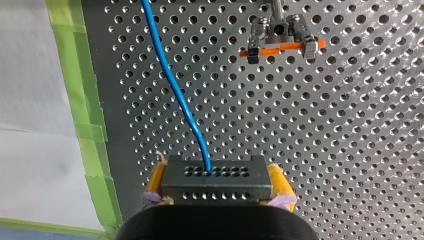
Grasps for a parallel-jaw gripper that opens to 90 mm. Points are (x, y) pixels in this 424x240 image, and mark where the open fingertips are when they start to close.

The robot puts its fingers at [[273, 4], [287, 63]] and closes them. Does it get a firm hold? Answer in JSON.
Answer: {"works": true}

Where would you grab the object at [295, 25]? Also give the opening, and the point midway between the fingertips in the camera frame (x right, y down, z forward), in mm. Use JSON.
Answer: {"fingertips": [[279, 5], [282, 62]], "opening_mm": 32, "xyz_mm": [38, -52, 170]}

